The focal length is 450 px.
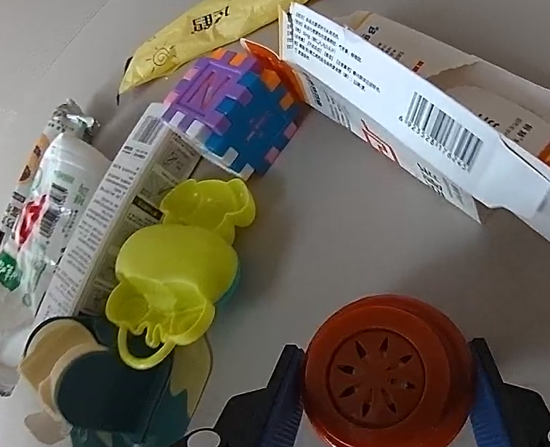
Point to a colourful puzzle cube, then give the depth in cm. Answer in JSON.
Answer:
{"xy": [240, 112], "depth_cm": 16.6}

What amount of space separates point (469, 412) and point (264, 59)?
145mm

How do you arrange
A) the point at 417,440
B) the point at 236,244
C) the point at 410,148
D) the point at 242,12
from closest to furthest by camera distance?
1. the point at 417,440
2. the point at 410,148
3. the point at 236,244
4. the point at 242,12

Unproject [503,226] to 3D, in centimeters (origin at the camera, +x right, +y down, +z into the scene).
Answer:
(7.6, 0.1, 13.6)

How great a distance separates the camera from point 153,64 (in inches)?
9.73

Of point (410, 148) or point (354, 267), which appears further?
point (354, 267)

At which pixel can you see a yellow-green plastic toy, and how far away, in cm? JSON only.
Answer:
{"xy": [174, 272], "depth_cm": 15.4}

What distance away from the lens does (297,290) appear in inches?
6.43

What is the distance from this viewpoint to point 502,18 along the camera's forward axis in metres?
0.169

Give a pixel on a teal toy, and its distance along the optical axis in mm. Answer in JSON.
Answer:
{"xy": [116, 395], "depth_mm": 159}

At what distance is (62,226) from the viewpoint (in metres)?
0.206

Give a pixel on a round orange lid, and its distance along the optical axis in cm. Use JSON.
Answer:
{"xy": [389, 388], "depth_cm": 9.2}

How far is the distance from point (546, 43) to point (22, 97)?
1.425 feet

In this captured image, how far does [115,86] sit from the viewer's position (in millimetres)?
291

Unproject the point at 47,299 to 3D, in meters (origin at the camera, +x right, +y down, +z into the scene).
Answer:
(-0.110, 0.033, 0.190)

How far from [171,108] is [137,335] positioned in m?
0.091

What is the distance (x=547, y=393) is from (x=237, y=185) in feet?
0.451

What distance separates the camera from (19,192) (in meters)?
0.248

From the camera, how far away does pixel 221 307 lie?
176 millimetres

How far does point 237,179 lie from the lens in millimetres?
182

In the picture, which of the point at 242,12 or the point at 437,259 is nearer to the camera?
the point at 437,259

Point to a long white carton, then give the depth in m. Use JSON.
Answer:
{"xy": [429, 119], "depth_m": 0.113}
